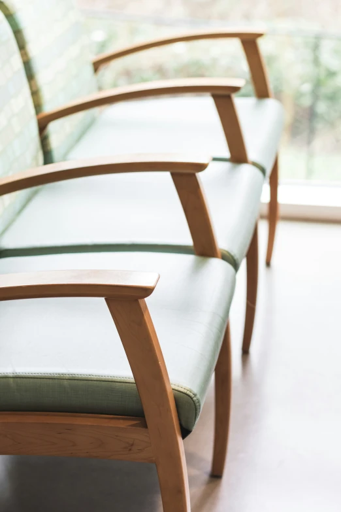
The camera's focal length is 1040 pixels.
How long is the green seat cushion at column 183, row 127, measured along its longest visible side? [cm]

Somewhere around 51.5 cm.

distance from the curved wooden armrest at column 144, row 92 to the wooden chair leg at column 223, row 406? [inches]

30.0 in or so.

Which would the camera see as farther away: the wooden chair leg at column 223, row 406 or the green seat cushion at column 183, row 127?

The more distant is the green seat cushion.

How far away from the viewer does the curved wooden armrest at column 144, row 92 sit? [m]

I'd estimate 2.443 m.

